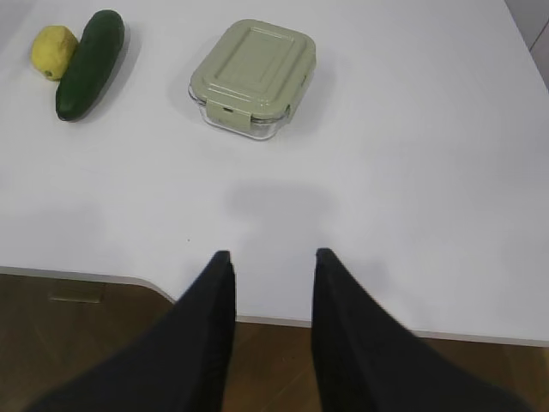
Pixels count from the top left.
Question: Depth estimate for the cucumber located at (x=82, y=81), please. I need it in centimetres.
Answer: Approximately 43.3 centimetres.

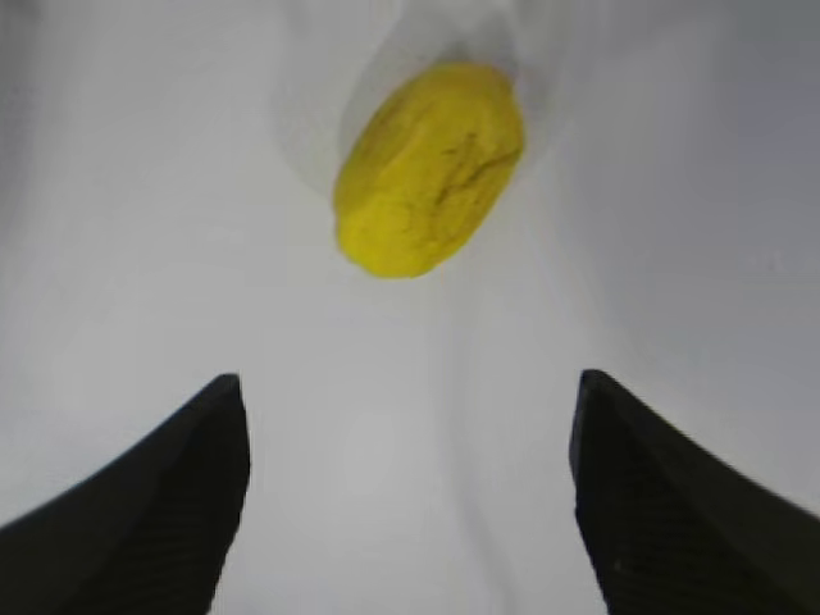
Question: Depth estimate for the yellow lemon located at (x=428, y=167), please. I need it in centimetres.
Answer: Approximately 18.7 centimetres.

